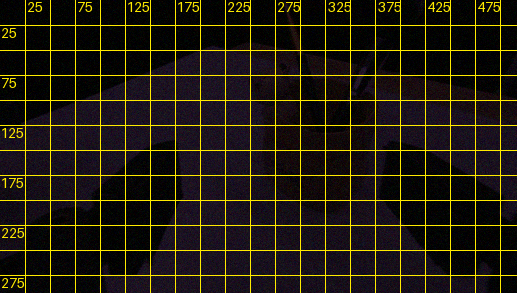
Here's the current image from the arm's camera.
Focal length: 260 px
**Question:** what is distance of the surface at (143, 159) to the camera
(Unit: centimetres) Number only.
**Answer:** 7.9

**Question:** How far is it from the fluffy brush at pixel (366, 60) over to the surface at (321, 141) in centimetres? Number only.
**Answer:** 6.6

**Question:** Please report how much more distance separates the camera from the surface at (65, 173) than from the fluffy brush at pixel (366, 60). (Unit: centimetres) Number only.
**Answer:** 10.1

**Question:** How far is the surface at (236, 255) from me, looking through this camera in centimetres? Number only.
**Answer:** 18.4

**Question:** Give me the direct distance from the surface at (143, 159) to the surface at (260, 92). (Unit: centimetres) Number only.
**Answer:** 10.7

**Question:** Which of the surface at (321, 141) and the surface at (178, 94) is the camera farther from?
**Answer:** surface at (178, 94)

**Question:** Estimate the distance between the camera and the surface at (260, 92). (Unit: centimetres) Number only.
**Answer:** 17.1

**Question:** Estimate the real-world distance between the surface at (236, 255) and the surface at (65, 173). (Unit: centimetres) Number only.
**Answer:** 21.6

